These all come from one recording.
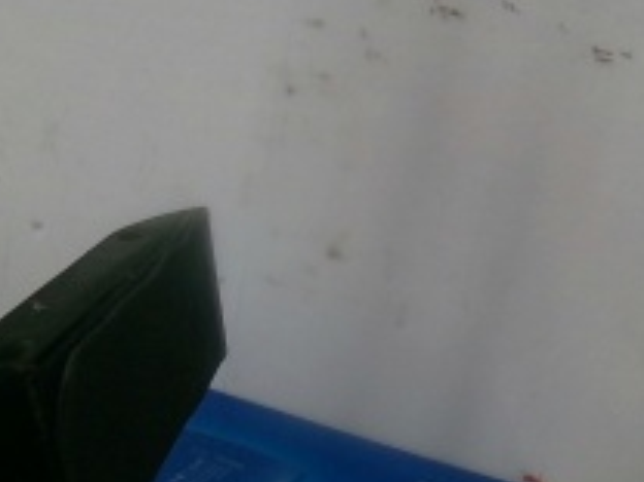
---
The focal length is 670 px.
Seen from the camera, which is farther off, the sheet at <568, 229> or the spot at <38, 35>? The spot at <38, 35>.
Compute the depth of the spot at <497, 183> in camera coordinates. 28 centimeters.
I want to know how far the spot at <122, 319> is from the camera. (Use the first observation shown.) 8 centimeters.
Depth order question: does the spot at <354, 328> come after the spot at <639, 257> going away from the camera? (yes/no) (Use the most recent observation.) Yes.
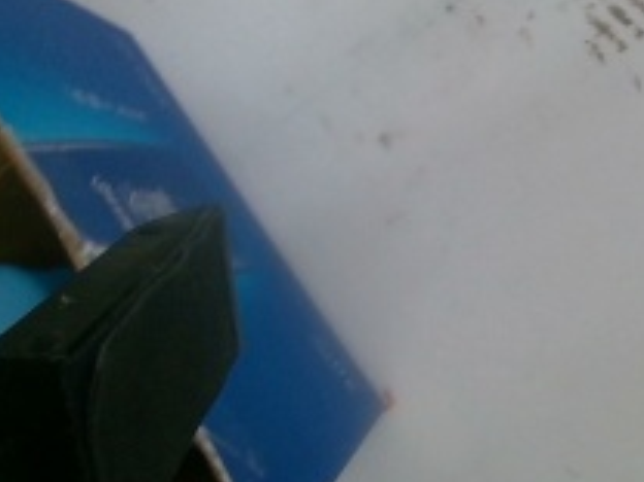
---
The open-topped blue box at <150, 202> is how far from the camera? 27 centimeters.
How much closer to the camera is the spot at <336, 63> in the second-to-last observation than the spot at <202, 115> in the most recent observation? 8 centimeters.
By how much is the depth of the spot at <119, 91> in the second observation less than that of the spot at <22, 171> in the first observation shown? 5 centimeters.
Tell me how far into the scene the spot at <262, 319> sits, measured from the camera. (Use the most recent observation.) 29 centimeters.
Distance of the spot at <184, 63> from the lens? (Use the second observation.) 38 centimeters.
